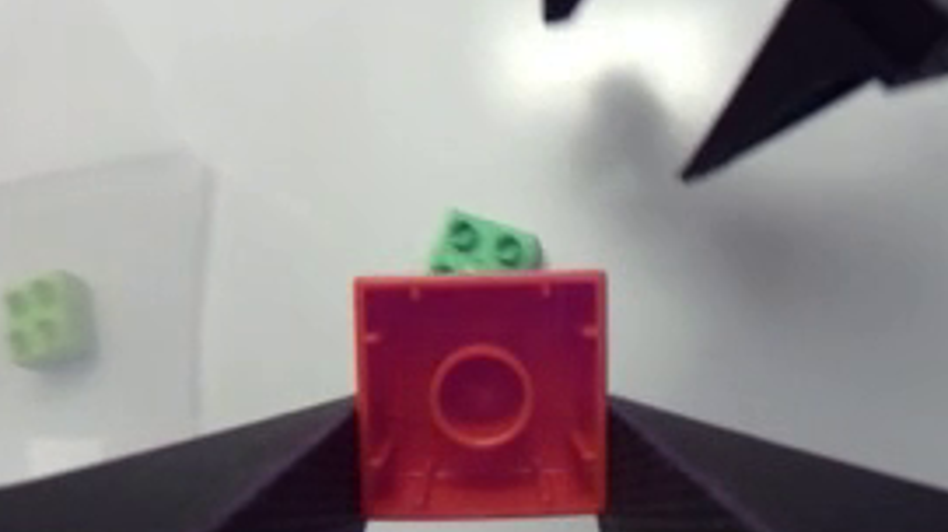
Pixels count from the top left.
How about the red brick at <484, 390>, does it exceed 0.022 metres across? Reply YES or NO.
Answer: YES
